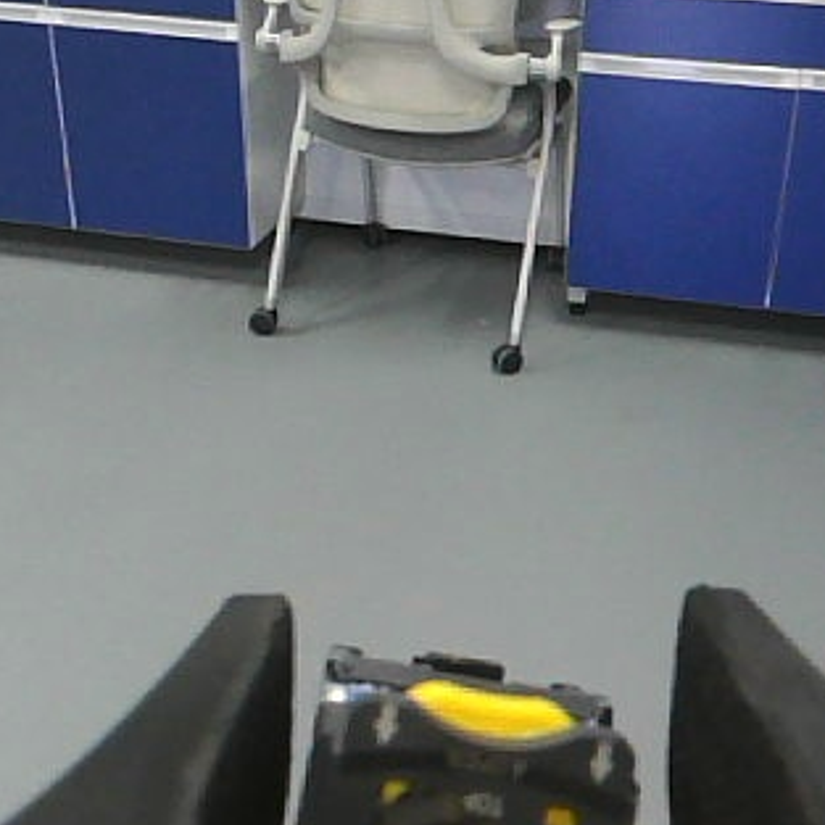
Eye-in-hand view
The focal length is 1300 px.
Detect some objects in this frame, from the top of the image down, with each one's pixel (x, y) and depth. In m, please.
blue cabinet: [151, 122]; 2.646 m
blue cabinet: [676, 196]; 2.464 m

